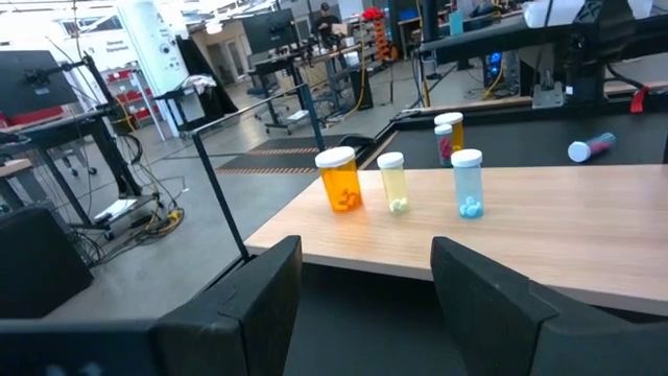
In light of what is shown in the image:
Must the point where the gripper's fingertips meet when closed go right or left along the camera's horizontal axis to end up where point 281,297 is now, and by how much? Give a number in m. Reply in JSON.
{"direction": "left", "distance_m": 0.024}

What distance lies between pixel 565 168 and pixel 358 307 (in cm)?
26.1

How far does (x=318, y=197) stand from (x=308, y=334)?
7.06 inches

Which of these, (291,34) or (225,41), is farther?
(225,41)

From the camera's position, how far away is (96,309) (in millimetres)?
1617

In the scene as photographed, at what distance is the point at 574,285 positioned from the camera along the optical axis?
222 mm

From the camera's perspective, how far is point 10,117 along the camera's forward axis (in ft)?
6.549

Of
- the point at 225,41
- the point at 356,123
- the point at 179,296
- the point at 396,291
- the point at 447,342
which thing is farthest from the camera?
the point at 225,41

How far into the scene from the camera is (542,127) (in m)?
0.552

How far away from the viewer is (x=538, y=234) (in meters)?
0.275

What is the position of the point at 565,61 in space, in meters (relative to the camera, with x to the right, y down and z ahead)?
(0.399, -0.228, 0.584)

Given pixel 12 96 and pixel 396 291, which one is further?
pixel 12 96

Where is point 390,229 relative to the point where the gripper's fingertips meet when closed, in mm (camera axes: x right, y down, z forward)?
(43, 18, 222)

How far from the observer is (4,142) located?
1.919m

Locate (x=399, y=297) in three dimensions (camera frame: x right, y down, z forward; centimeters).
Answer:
(5.7, 9.6, 30.7)

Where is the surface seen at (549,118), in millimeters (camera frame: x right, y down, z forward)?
(371, -127, 585)

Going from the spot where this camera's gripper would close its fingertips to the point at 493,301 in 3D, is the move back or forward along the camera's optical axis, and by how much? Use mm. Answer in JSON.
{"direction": "back", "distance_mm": 38}

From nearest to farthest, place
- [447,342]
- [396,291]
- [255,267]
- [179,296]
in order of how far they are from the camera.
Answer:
[255,267]
[447,342]
[396,291]
[179,296]

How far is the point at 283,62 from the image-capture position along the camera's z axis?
319.8 centimetres

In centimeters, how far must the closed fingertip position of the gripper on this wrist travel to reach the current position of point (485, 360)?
4.6

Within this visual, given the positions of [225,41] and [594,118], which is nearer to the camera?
[594,118]

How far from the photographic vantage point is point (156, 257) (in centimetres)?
193.1

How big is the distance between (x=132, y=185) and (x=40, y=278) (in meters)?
0.989

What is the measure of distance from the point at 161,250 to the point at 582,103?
2.097 meters

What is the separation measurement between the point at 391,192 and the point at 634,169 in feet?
0.768

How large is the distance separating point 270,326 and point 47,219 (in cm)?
218.2

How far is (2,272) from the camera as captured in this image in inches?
60.89
